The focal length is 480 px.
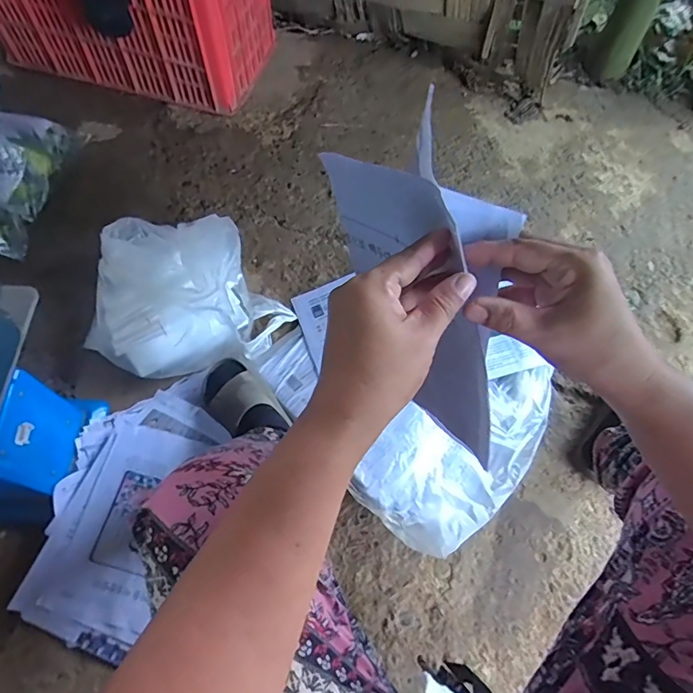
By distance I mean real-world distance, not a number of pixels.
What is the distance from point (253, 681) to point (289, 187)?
97.4cm

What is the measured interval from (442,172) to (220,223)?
55.0cm

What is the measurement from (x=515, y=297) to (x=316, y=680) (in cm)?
29.3

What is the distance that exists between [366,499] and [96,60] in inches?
45.73

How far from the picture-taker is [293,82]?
1216 mm

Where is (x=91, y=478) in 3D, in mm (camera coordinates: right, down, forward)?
(-394, 203, 742)

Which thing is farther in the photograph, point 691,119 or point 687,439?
point 691,119

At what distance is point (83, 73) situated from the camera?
45.85 inches

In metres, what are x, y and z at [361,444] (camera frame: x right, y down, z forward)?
(0.008, 0.053, 0.260)

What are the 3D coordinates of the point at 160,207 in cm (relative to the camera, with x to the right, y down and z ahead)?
(-39.3, -29.3, 102.0)

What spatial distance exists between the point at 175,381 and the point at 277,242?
1.161ft

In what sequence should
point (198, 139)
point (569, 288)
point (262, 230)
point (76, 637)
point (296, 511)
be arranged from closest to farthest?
point (296, 511), point (569, 288), point (76, 637), point (262, 230), point (198, 139)

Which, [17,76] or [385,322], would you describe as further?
[17,76]

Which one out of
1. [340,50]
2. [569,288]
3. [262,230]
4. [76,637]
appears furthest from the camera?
[340,50]

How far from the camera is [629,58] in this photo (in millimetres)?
1242

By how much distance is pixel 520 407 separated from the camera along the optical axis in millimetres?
800

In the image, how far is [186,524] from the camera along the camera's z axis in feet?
0.984

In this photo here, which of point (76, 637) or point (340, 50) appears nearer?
point (76, 637)

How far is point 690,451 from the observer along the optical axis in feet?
0.978

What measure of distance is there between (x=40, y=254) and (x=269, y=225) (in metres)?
0.454

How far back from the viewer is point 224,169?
1072mm

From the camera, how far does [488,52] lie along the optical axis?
45.82 inches

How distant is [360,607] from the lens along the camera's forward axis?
705mm
